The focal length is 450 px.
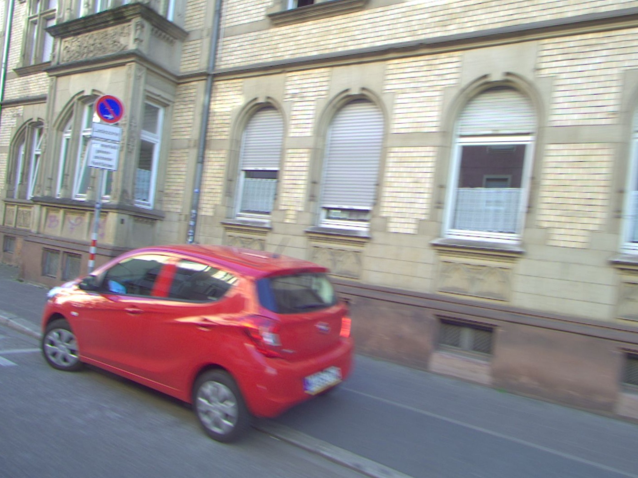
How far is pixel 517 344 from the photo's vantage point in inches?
216

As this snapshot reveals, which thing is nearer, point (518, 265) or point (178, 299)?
point (178, 299)

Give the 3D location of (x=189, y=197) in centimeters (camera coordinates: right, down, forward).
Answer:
(-258, -78, 923)

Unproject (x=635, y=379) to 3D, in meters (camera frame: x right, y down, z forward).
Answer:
(3.70, 1.58, 4.95)

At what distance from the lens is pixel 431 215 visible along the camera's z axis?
21.1 ft

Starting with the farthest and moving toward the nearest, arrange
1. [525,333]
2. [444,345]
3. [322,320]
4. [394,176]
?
[394,176]
[444,345]
[525,333]
[322,320]

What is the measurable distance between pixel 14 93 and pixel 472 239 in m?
14.3

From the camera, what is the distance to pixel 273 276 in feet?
12.5

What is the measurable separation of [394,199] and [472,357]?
249cm

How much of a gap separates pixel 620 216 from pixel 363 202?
11.8ft

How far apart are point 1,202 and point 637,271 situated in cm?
1604

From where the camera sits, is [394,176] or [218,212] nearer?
[394,176]

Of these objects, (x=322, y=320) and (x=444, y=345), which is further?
(x=444, y=345)

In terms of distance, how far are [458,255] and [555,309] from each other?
140cm

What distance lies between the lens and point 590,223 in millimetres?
5275

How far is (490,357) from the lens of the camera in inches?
230

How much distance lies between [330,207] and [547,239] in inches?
137

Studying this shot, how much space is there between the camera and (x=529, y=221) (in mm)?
5671

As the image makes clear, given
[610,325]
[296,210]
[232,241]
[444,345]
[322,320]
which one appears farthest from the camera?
[232,241]

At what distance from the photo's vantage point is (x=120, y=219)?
8.86 meters

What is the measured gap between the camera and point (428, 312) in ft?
20.4

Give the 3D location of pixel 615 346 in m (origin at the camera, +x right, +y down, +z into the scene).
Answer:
(3.42, 1.19, 4.92)

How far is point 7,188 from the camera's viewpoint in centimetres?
1391
